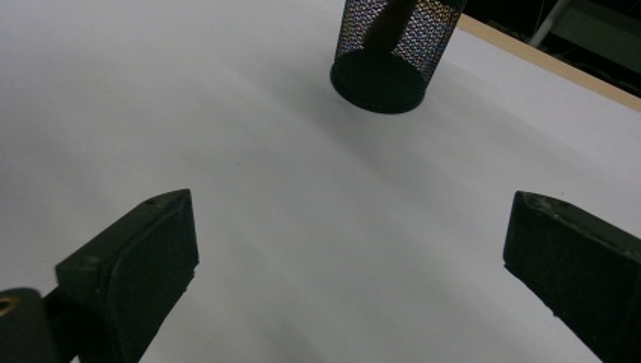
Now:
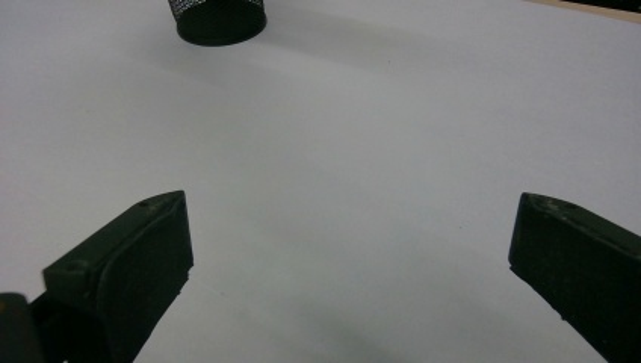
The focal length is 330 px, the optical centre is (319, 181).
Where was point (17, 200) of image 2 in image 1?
hidden
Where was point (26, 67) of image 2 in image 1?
[177, 82]
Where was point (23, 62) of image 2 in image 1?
[175, 75]
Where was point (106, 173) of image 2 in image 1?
[260, 261]
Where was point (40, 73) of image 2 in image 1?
[190, 94]
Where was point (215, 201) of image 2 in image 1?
[380, 345]
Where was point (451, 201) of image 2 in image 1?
out of view
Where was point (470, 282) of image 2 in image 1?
out of view
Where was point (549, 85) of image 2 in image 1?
out of view
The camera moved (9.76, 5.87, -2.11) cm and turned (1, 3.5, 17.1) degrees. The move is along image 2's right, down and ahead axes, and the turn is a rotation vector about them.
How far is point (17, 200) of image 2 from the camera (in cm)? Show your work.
Match in image 1: hidden, so can't triangulate
Depth ≈ 17.9 cm
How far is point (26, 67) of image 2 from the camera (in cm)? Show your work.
Match in image 1: (177, 82)
Lens distortion: small
With the camera's turn undone = (177, 82) rotated by (-1, -3.5, -17.1) degrees = (130, 135)
Disparity in x = 130 - 26 = 104 px
Pixels from centre = 130 - 319 = -189 px
Depth = (focal length · move right - pixels from centre · move ahead) / disparity = (330 · 9.76 - (-189) · (-2.11)) / 104 = (3220.8 - 398.79) / 104 = 2822.01 / 104 = 27.1 cm
